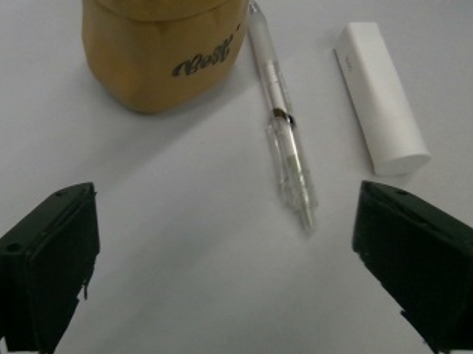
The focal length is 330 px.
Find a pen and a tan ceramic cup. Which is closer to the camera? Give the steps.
Pen: pixel (296, 186), depth ≈ 16.7 cm
Tan ceramic cup: pixel (162, 44), depth ≈ 13.3 cm
Comparison: 13.3 < 16.7
Closer to the camera: tan ceramic cup
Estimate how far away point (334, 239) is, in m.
0.158
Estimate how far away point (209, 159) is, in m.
0.170
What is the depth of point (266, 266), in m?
0.151
